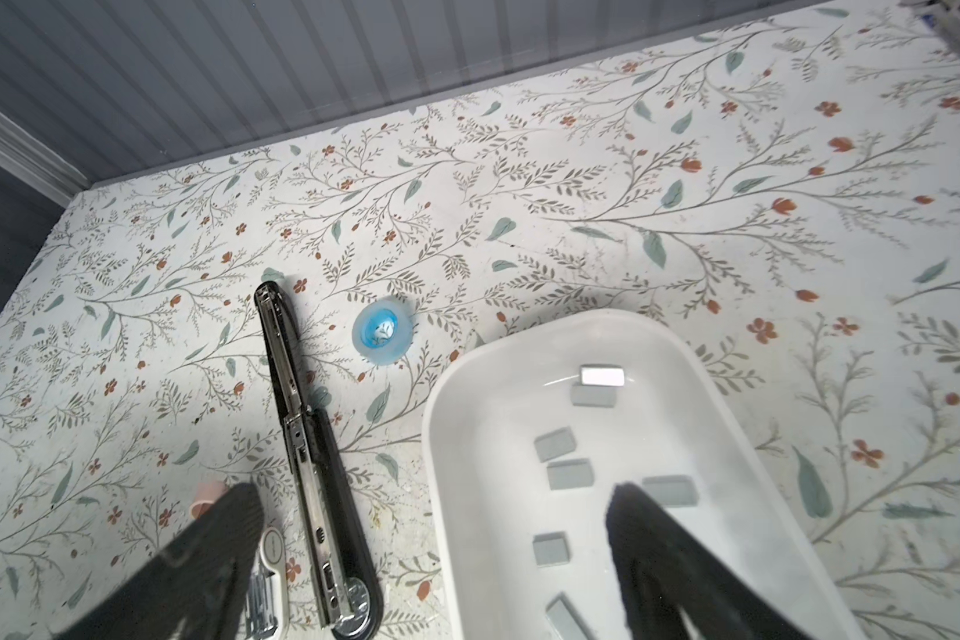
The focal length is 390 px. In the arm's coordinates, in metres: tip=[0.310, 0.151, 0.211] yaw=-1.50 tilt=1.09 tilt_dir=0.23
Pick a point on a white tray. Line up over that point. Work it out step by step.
White tray: pixel (671, 430)
Going straight down, the gripper lands at: (521, 543)
Offset right in the picture ≈ 0.103 m
Offset up in the picture ≈ 0.056 m
Picture right, in the arm's axes = (cos(yaw), sin(yaw)) = (cos(-1.50), sin(-1.50)) = (0.071, -0.997)
Picture up, in the arm's axes = (-sin(yaw), cos(yaw)) = (0.997, 0.071)
Move = offset right * picture right + offset up * picture up = 0.103 * (0.071, -0.997) + 0.056 * (0.997, 0.071) = (0.063, -0.099) m
New position = tip + move = (0.310, 0.151) + (0.063, -0.099) = (0.373, 0.052) m
Length of the move = sqrt(0.063^2 + (-0.099)^2) = 0.117 m
Already lined up (within 0.02 m)? 0.117 >= 0.02, so no
